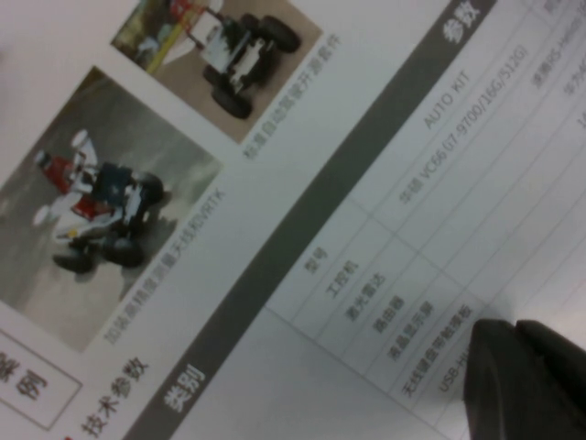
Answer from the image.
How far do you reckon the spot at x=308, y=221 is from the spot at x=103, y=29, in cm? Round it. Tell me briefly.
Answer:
5 centimeters
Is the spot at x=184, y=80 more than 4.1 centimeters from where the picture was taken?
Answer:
yes
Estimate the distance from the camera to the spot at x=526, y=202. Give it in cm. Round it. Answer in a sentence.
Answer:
The camera is 11 centimeters from the spot at x=526, y=202.
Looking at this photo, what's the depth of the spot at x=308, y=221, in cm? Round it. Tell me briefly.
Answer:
Estimated at 10 centimeters.
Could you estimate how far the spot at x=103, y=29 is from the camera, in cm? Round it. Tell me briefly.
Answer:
10 centimeters or so.
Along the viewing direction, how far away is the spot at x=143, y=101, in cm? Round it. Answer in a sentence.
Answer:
The depth is 10 centimeters.
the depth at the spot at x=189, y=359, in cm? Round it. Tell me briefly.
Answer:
Around 10 centimeters.
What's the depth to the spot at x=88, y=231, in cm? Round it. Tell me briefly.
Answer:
About 10 centimeters.
